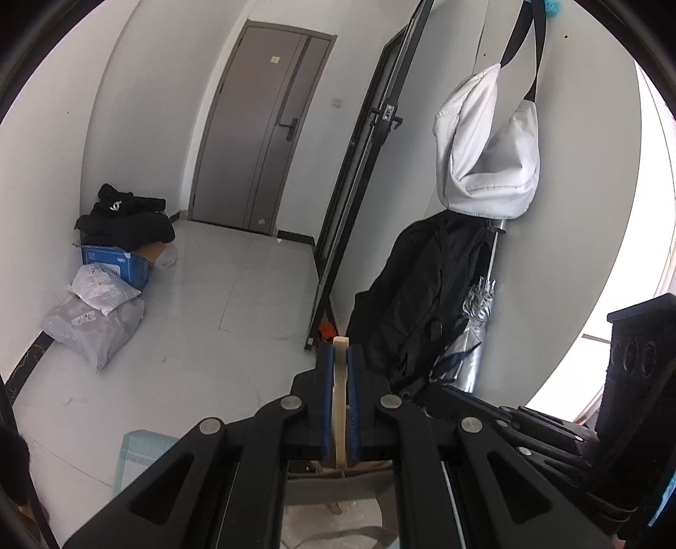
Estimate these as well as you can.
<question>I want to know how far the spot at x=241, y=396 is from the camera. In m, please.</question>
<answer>It's roughly 0.783 m from the lens.</answer>
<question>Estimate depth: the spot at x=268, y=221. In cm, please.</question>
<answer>227.4 cm.</answer>
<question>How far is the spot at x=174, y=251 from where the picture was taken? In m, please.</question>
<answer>That's 1.406 m.</answer>
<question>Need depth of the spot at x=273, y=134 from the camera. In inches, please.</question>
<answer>74.3 in, roughly.</answer>
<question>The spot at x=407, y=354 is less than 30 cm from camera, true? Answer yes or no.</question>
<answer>no</answer>
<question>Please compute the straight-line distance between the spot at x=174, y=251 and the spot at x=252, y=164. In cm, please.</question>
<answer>Approximately 106.1 cm.</answer>
